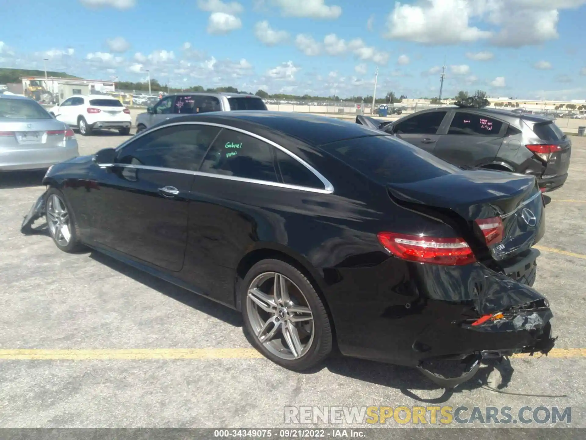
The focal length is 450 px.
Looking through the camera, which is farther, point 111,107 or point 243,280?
point 111,107

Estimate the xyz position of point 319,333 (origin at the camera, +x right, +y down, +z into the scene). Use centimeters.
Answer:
(16, 71, 282)

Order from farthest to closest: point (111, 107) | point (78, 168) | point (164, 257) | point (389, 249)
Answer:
point (111, 107)
point (78, 168)
point (164, 257)
point (389, 249)

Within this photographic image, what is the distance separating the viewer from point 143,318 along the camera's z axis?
3.71 meters

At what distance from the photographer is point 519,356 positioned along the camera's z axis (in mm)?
3275

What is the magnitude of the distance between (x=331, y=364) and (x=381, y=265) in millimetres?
1023

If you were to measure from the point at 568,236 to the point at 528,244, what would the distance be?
389 centimetres

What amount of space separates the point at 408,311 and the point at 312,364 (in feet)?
2.70

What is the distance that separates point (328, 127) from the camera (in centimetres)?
357

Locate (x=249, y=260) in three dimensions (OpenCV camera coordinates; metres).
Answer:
(-0.30, 0.28, 3.17)

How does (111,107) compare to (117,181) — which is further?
(111,107)

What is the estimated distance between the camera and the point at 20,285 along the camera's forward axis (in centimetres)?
424

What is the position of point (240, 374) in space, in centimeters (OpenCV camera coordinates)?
(-35, 103, 302)

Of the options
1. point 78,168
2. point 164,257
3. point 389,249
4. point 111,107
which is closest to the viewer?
point 389,249

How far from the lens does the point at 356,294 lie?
2.61 meters

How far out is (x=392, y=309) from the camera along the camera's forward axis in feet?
8.23

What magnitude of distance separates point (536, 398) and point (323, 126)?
2.35 metres

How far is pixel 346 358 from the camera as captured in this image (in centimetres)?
323

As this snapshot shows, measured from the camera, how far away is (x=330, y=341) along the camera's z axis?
9.30 feet

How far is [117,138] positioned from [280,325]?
16.2m

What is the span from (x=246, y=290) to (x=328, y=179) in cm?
99

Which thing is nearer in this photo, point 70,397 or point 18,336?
point 70,397

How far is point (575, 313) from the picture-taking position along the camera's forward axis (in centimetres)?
394
